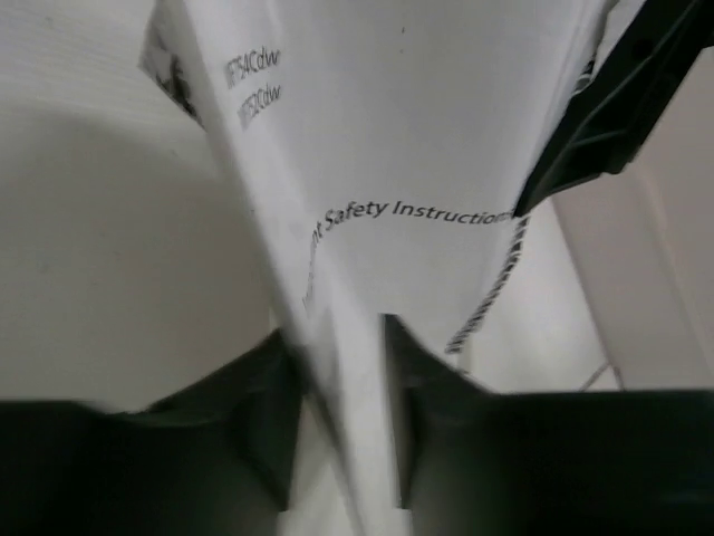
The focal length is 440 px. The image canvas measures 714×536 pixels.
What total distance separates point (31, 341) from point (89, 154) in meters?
0.09

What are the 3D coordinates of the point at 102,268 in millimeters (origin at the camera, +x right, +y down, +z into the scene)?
(-117, -3, 196)

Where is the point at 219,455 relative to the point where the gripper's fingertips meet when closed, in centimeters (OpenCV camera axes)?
(-1.2, 0.6, -9.5)

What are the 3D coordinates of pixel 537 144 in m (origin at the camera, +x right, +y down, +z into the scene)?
(0.072, -0.053, 0.177)

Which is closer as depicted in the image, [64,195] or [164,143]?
[64,195]

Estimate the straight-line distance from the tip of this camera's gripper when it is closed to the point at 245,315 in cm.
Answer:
11.2

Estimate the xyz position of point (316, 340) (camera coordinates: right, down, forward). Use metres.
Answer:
(-0.013, 0.020, 0.133)

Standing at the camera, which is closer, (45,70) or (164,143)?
(45,70)

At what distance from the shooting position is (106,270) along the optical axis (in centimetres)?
19.8

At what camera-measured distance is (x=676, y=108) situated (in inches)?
25.52

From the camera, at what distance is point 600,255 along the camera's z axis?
725mm

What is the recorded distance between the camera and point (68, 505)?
3.2 centimetres

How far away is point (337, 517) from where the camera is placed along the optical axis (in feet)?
0.81

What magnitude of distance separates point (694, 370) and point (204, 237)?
0.74 meters

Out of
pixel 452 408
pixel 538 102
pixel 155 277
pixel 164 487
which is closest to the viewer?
pixel 164 487

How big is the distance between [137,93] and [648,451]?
0.899ft

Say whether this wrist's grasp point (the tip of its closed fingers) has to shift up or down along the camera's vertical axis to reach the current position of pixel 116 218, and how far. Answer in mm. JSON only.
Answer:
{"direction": "up", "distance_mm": 43}

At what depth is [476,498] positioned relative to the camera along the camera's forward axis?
0.04 meters

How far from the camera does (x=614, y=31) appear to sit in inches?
7.05

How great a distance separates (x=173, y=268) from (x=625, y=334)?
727 mm

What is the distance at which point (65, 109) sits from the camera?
20.5 centimetres

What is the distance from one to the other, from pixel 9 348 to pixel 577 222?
30.58 inches

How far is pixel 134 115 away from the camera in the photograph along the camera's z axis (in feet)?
0.76

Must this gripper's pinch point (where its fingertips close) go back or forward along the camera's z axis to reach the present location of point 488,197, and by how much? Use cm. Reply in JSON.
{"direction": "forward", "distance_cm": 2.8}

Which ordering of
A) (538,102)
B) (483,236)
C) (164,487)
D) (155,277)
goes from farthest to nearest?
(155,277) → (483,236) → (538,102) → (164,487)

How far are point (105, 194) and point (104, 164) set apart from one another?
0.02 metres

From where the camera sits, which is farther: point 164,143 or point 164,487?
point 164,143
